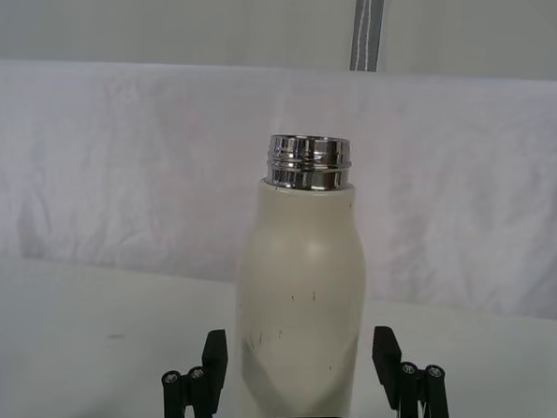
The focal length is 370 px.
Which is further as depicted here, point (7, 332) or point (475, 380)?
point (7, 332)

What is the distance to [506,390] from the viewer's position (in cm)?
33.1

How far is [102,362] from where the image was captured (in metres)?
0.35

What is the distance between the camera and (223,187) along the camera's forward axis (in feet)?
1.88

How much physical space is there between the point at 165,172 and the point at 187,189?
0.04m

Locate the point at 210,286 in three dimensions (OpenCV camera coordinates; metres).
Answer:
(-0.097, 0.111, 0.526)

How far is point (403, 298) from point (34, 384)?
18.56 inches

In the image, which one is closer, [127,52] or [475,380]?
[475,380]

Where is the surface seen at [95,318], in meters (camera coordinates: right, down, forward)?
(-0.214, 0.128, 0.428)

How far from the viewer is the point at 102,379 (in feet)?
1.08

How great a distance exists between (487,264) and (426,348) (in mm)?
209

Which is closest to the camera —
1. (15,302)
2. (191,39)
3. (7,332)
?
(7,332)

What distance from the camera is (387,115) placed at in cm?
51.4

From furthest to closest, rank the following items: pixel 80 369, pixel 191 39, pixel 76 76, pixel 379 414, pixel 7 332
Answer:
pixel 191 39 → pixel 76 76 → pixel 7 332 → pixel 80 369 → pixel 379 414

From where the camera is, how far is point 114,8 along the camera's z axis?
2.624ft

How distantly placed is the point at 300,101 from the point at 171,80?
0.20 meters

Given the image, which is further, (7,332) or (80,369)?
(7,332)

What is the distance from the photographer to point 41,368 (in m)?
0.34

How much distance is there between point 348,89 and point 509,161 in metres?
0.24

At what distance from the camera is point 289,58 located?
0.75m

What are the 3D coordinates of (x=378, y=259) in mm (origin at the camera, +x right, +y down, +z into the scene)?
(153, 77, 556)

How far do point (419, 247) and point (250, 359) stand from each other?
432 mm

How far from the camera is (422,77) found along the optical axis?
0.50m
